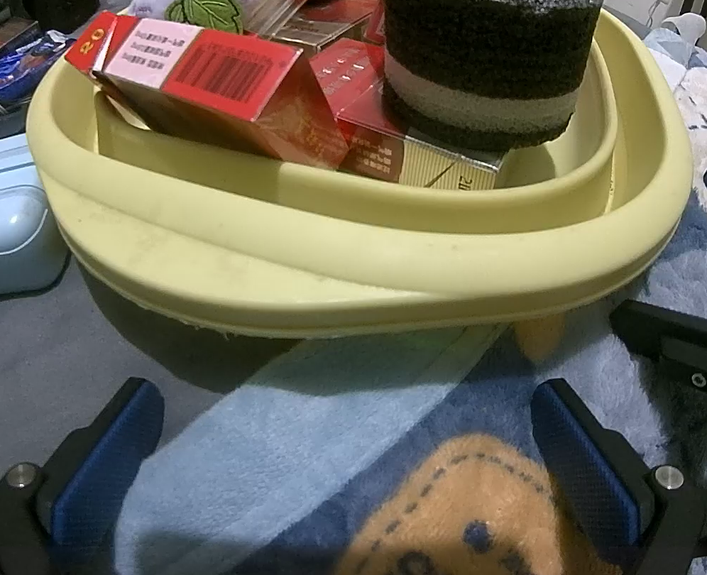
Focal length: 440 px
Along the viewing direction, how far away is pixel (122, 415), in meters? 0.089 m
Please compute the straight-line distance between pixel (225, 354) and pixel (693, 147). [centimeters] 22.7 cm
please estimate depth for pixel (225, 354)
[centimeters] 12.3 cm
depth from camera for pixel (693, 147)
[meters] 0.160 m
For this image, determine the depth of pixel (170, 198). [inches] 3.5 in
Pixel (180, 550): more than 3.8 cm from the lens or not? yes
